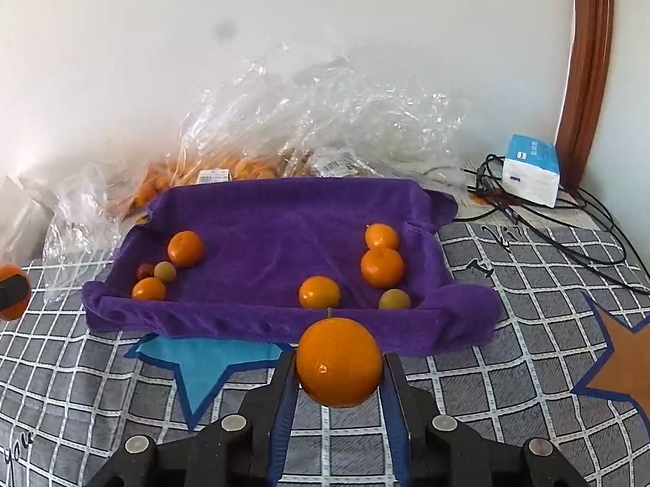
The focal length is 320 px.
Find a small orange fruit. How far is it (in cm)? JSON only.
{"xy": [319, 293], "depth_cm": 26.6}
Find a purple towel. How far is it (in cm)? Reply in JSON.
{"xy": [269, 236], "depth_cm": 35.7}
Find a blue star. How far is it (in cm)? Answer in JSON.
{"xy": [202, 364], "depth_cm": 25.4}
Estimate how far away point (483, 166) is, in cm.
45.3
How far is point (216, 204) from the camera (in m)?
0.392
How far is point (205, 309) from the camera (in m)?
0.250
